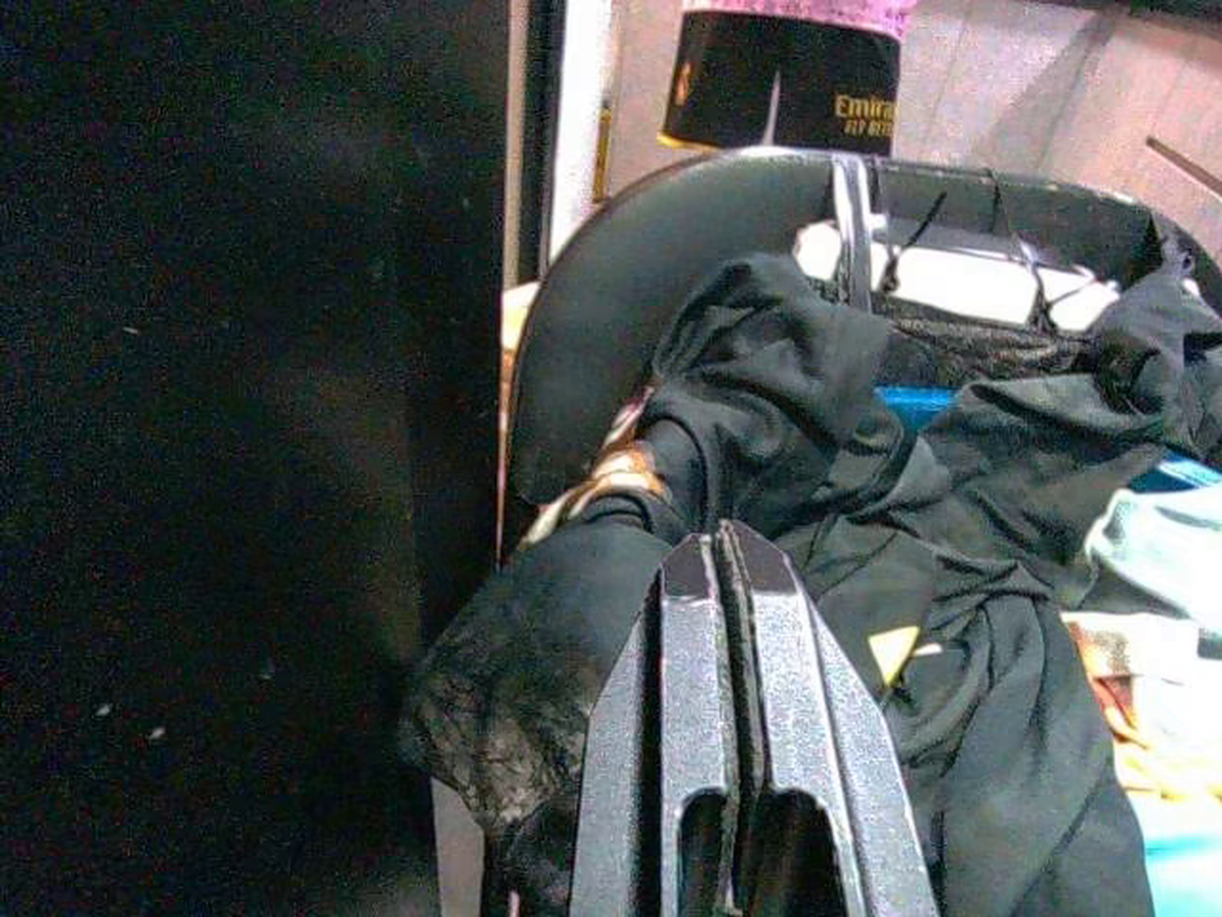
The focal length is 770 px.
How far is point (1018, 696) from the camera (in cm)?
26.2
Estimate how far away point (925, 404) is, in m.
0.32
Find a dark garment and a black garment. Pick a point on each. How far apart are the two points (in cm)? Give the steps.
Dark garment: at (944, 533), depth ~ 31.8 cm
Black garment: at (837, 75), depth ~ 96.4 cm
Offset across the image ~ 53.9 cm
Depth offset = 96.4 - 31.8 = 64.6 cm
Total distance = sqrt(offset across the image**2 + depth offset**2) = sqrt(53.9**2 + 64.6**2) = 84.1 cm
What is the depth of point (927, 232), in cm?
35.9
